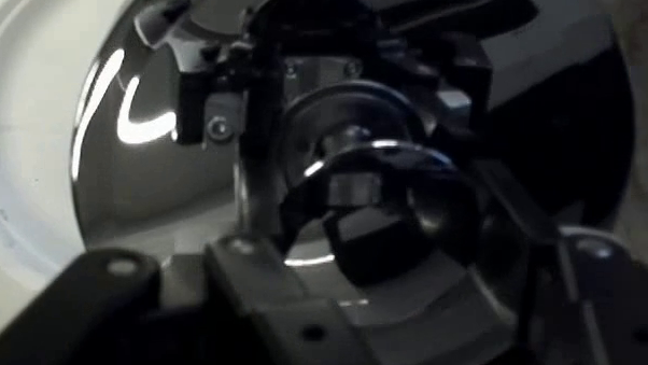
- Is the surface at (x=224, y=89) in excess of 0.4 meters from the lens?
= no
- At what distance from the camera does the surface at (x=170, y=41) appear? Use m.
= 0.172
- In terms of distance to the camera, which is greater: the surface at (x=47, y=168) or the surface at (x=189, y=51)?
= surface at (x=47, y=168)
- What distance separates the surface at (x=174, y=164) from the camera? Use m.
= 0.185
